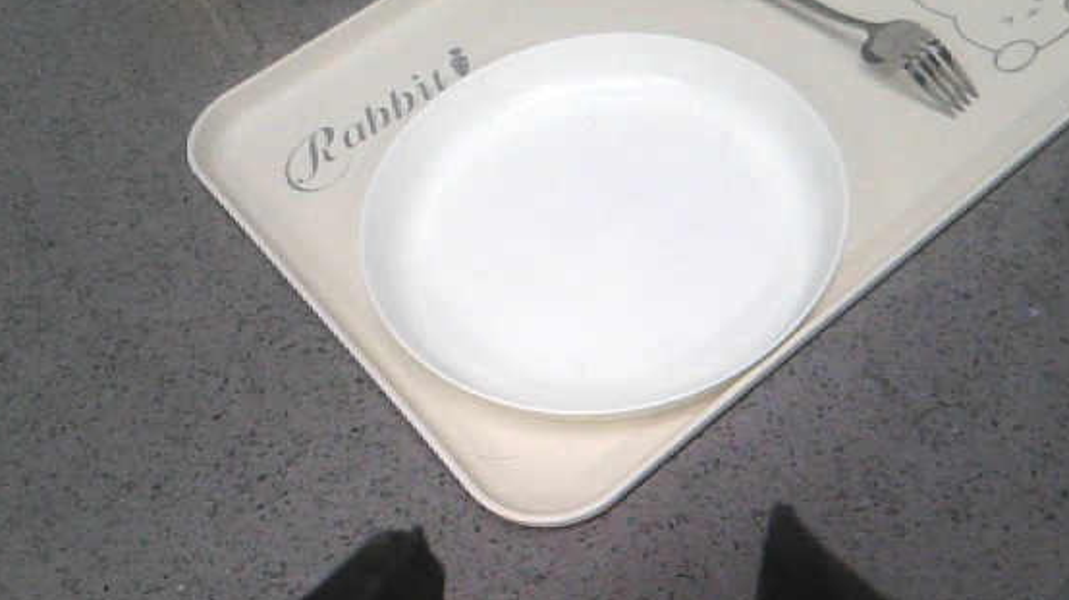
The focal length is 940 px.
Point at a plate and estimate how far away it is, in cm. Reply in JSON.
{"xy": [603, 226], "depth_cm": 37.2}
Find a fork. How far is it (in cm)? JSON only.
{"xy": [898, 43], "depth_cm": 40.6}
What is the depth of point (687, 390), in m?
0.319
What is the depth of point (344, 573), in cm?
10.4
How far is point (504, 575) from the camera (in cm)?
30.7
